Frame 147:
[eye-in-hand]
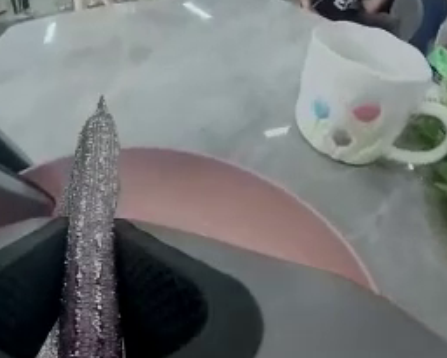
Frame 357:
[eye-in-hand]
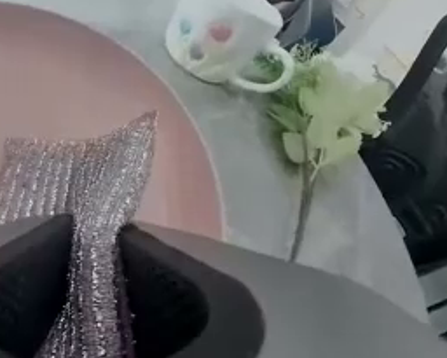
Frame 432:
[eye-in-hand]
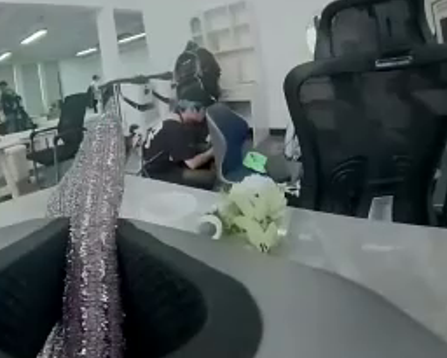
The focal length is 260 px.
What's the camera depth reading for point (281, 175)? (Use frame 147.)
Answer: ~23.5 cm
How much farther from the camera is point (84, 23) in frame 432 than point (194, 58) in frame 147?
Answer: 336.2 cm
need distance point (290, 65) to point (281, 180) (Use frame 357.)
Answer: ~10.3 cm
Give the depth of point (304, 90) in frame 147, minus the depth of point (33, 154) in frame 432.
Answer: -191.5 cm
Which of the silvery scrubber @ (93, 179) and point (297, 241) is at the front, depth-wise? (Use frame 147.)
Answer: the silvery scrubber @ (93, 179)
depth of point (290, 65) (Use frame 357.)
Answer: ~24.5 cm
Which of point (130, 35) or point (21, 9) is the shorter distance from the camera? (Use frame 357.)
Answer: point (21, 9)
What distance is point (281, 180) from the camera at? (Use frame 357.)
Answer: ~26.6 cm
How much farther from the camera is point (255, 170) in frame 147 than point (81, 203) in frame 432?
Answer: 13.6 cm
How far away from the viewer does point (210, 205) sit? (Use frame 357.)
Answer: ~15.6 cm
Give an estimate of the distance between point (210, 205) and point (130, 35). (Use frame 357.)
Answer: ~19.8 cm
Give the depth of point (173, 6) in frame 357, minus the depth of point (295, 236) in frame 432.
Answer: -20.6 cm
